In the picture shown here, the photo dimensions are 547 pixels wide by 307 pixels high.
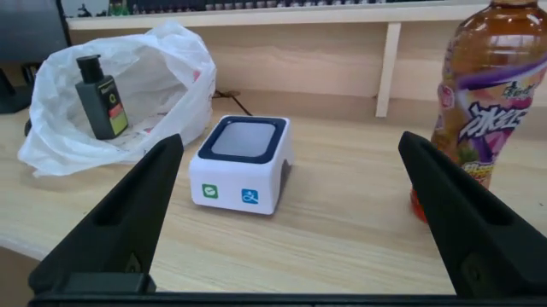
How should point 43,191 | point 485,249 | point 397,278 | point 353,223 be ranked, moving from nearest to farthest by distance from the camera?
point 485,249 → point 397,278 → point 353,223 → point 43,191

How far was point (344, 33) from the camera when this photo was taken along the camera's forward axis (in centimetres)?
54.1

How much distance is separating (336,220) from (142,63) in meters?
0.496

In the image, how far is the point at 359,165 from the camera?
1.248 ft

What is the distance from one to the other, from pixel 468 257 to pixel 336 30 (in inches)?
21.39

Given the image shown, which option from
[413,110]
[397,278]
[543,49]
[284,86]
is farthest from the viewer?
[284,86]

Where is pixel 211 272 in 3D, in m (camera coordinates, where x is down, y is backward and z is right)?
(0.109, -0.258, -0.054)

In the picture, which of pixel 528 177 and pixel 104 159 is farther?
pixel 104 159

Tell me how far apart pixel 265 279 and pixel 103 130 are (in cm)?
40.5

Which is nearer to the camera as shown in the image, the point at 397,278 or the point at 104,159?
the point at 397,278

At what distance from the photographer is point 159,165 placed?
0.327ft

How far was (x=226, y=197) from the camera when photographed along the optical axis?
0.303 meters

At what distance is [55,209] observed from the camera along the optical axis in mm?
347

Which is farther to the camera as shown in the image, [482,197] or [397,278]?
[397,278]

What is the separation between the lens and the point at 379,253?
26.2cm

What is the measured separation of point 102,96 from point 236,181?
33.0cm

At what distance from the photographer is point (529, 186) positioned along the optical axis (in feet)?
1.055

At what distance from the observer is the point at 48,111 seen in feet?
1.478

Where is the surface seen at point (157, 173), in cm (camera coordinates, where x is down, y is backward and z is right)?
(0.7, -9.6, -3.8)

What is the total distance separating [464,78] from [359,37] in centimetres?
37.3

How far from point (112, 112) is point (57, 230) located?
0.242m

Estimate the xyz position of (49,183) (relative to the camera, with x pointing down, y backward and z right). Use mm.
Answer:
(42, -398, -312)

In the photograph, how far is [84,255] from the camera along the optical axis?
0.066 meters
